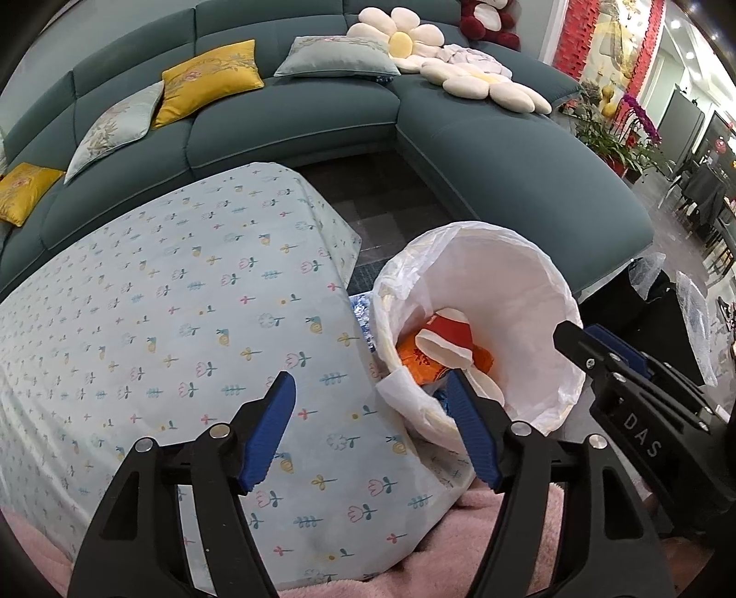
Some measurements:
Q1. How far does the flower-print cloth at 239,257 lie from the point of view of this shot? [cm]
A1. 31.5 cm

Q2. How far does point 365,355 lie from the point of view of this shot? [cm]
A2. 26.1 cm

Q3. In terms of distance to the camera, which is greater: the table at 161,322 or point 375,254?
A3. Point 375,254

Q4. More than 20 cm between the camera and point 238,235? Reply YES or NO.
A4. YES

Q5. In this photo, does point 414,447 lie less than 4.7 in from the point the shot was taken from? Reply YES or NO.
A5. NO

